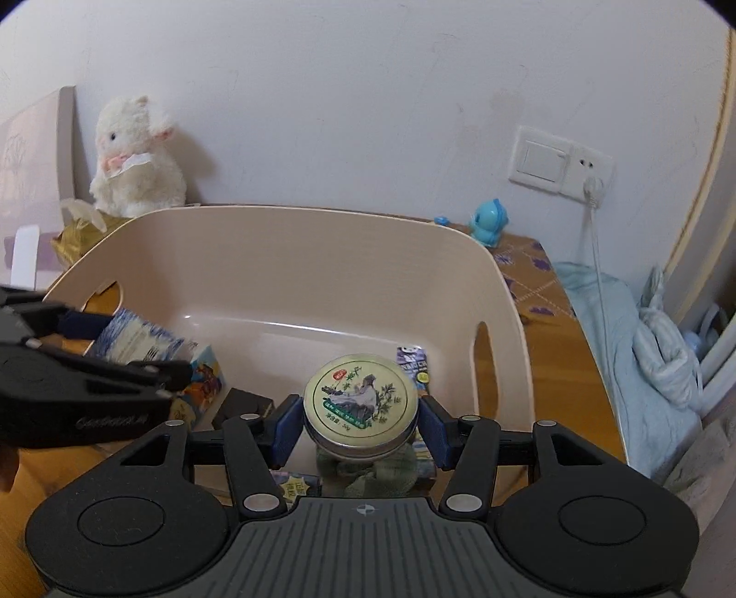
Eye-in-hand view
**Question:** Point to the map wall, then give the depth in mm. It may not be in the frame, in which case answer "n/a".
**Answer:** n/a

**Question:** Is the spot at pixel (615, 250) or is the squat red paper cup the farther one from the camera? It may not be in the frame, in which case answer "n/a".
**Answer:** n/a

